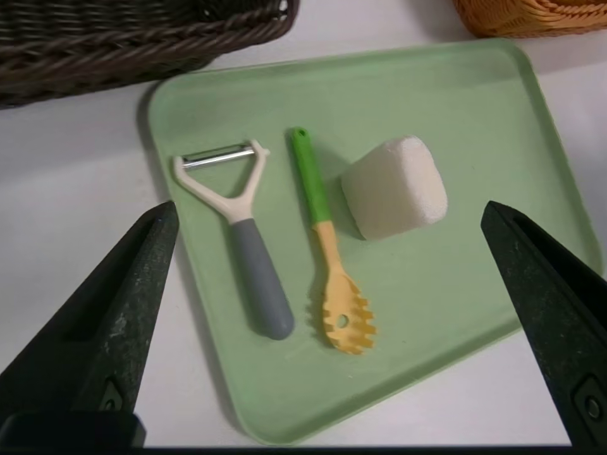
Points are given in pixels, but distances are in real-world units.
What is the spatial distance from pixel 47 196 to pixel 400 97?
291mm

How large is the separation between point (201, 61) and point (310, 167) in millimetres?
107

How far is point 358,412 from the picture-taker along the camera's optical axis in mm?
297

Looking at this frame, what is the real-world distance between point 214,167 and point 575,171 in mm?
372

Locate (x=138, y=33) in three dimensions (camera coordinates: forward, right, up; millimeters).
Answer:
(197, -82, 96)

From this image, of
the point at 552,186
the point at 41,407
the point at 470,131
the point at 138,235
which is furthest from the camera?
the point at 552,186

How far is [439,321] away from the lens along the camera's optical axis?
0.341 m

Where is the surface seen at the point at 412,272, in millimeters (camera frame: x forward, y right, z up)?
(340, 90, -37)

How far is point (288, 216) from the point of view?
1.017 feet

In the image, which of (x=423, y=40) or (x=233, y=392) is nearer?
(x=233, y=392)

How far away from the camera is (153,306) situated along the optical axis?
100mm

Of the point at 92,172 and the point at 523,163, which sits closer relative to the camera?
the point at 92,172

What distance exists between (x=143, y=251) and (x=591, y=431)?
0.099 metres

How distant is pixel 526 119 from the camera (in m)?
0.416

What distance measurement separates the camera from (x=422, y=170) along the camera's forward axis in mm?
253

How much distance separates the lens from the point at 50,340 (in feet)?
0.233

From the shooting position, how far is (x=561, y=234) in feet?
1.336

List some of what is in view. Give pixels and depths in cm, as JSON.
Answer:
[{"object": "peeler", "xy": [246, 253], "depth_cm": 27.7}]
